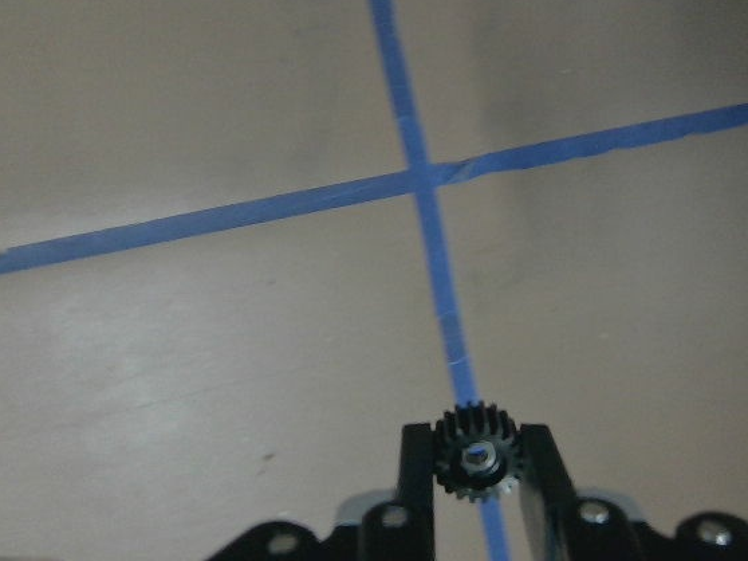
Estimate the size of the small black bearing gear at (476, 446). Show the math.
Physical size: about 2.1 cm
Opposite edges: (471, 404), (483, 500)
Size in pixels = sqrt((483 - 471)^2 + (500 - 404)^2) = 97 px
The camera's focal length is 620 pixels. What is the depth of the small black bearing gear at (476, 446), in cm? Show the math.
Depth = focal length * physical size / size in pixels = 620 * 2.1 / 97 = 13.4 cm
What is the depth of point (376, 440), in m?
0.287
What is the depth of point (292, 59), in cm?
25.6
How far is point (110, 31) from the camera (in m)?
0.247
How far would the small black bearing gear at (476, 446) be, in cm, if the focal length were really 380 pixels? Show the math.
Depth = focal length * physical size / size in pixels = 380 * 2.1 / 97 = 8.2 cm
